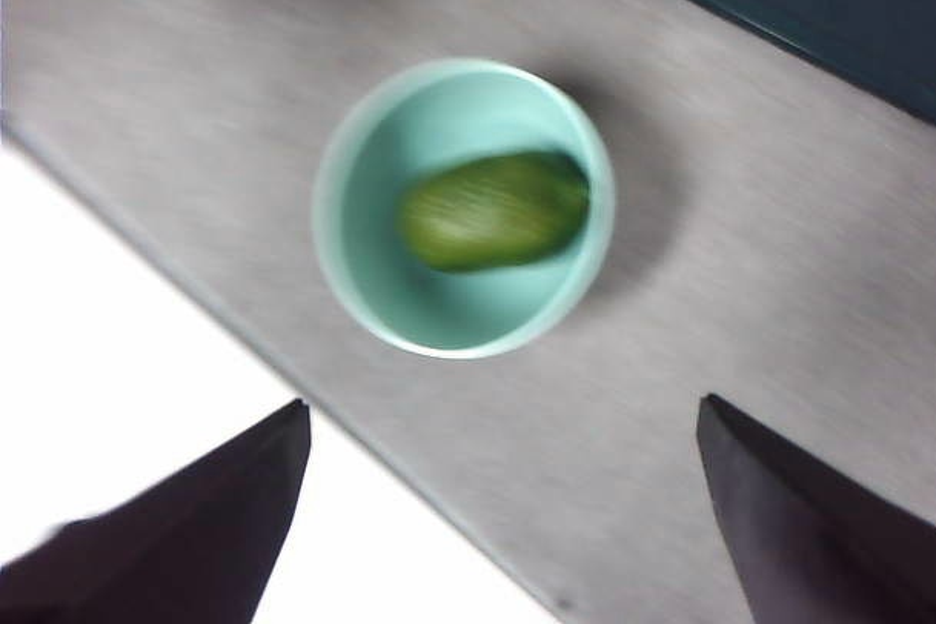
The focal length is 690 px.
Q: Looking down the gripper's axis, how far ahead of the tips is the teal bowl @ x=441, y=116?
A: 8.0 in
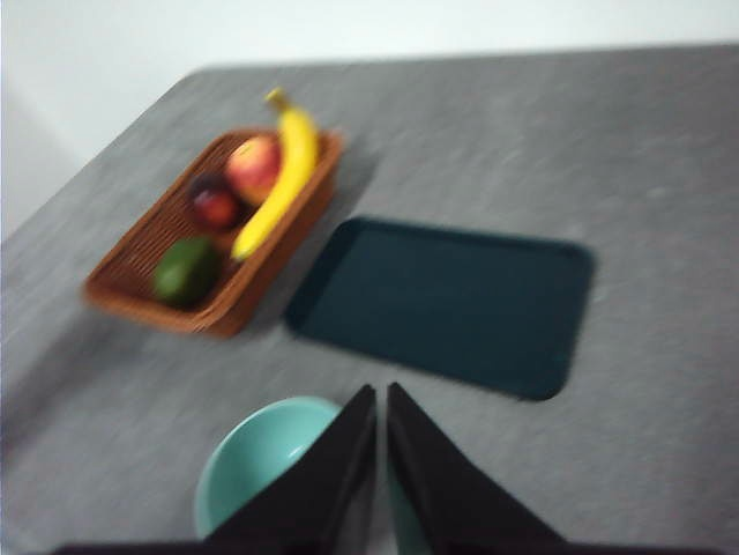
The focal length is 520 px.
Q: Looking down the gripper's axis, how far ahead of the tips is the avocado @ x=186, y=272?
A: 15.0 in
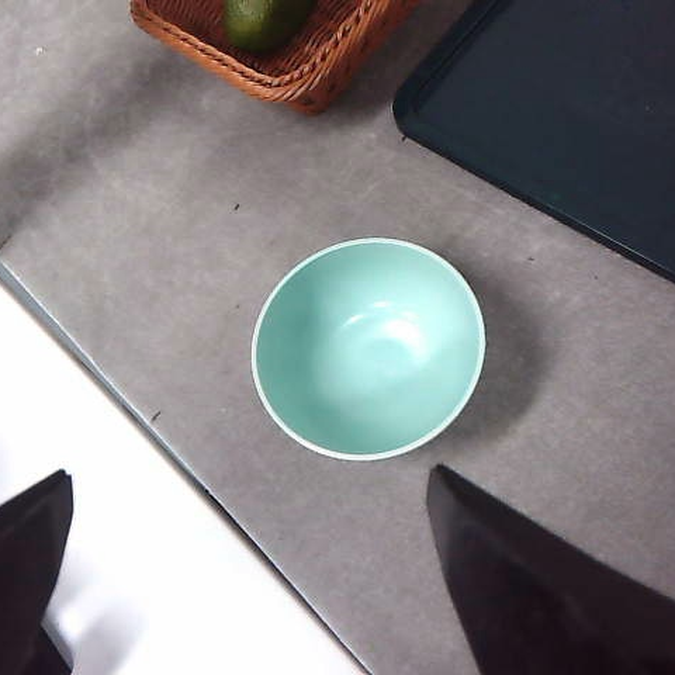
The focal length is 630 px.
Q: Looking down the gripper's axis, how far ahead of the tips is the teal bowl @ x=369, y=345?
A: 9.6 in
